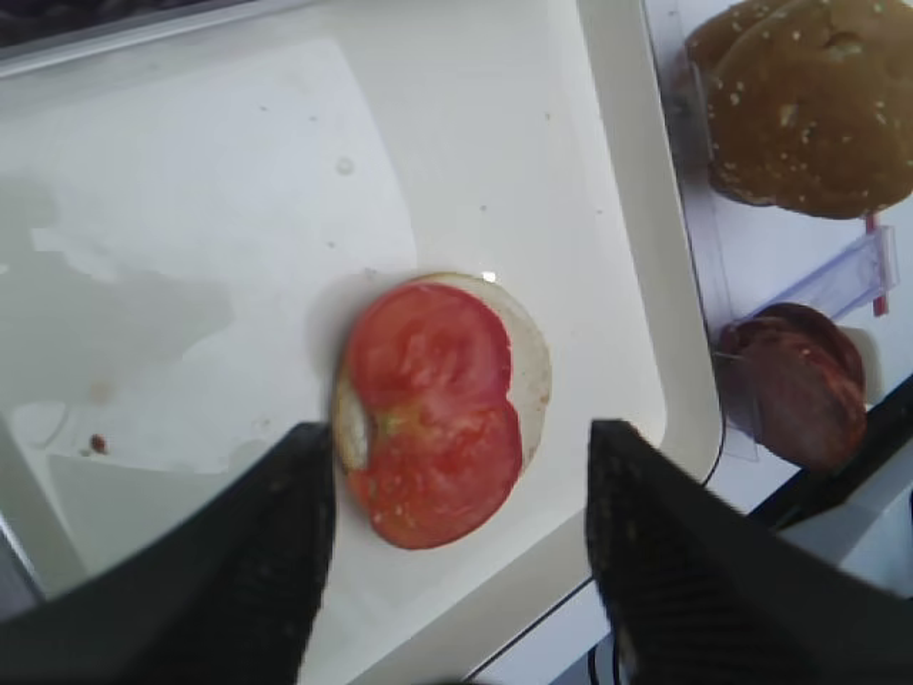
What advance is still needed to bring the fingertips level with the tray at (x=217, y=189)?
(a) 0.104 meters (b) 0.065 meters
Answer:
(a) 0.104 meters
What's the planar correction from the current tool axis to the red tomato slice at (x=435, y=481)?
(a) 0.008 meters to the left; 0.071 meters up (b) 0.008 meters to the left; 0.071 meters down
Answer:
(b) 0.008 meters to the left; 0.071 meters down
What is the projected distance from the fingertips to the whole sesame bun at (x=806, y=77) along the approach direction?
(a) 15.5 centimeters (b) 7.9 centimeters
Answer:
(a) 15.5 centimeters
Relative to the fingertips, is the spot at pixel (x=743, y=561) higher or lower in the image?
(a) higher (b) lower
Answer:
(b) lower
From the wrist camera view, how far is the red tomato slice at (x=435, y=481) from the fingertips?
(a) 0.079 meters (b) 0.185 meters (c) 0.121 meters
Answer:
(c) 0.121 meters
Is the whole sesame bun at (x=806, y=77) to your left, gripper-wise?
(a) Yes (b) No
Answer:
(b) No
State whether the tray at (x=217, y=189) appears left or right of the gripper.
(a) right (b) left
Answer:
(b) left
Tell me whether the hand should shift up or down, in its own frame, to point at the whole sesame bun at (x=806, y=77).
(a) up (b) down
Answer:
(a) up
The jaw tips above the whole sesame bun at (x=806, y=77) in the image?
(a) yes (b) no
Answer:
(b) no
